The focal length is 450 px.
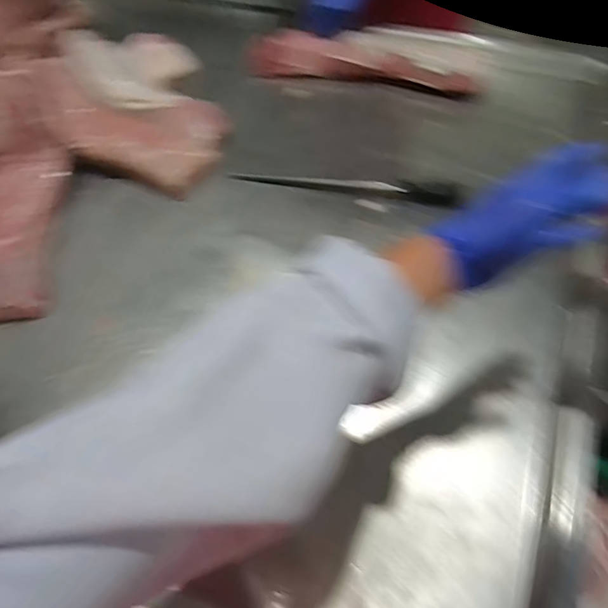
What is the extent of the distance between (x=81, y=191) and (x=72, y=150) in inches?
2.95

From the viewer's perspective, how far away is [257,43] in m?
0.969

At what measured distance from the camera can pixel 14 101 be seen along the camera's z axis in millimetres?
761

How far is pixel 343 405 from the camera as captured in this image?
0.949 ft

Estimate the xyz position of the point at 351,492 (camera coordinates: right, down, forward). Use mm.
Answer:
(61, 241, 579)

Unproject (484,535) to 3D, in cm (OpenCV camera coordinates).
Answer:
(21.6, 27.7, 54.2)

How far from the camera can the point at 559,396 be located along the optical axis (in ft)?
1.973

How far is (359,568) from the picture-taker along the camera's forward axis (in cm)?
54.6

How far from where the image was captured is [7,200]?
77.7 centimetres

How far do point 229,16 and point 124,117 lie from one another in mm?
351

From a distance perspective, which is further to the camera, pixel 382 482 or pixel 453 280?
pixel 382 482

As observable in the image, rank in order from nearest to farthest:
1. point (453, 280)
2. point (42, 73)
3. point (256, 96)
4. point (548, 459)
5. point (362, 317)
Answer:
point (362, 317) < point (453, 280) < point (548, 459) < point (42, 73) < point (256, 96)

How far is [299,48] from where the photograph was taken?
0.952 m

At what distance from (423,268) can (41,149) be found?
75.5 centimetres

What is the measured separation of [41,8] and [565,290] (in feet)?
3.419

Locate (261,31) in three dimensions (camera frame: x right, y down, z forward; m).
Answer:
(-0.092, -0.583, 0.969)

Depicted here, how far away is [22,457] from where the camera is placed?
21.9 centimetres

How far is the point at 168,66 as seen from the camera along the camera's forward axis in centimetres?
96.4

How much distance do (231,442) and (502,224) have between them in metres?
0.239

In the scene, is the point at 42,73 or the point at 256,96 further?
the point at 256,96

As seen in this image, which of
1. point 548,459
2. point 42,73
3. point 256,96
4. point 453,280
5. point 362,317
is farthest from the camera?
point 256,96

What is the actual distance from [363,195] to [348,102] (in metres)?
0.289

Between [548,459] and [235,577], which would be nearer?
[235,577]
